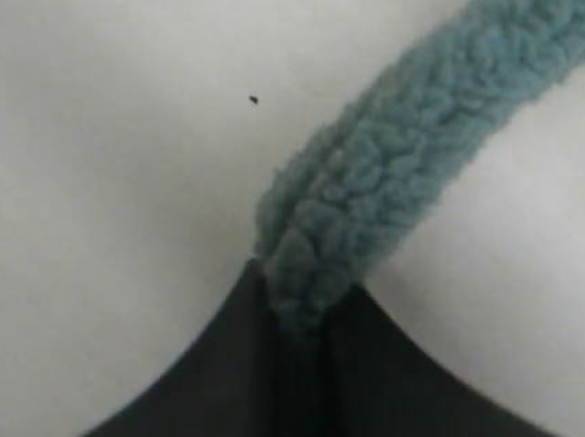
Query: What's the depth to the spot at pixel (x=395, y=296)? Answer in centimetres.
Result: 15.4 cm
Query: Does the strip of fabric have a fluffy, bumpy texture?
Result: Yes, it does
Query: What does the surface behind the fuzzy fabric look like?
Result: It is a plain, whitish surface with a tiny dark speck on it.
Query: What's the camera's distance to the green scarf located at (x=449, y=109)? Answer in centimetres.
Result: 12.2 cm
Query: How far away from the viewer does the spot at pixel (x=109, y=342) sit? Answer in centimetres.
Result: 15.9 cm
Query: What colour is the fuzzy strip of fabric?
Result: Teal, or greyish blue-green
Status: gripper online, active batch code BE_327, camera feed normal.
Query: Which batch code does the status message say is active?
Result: BE_327
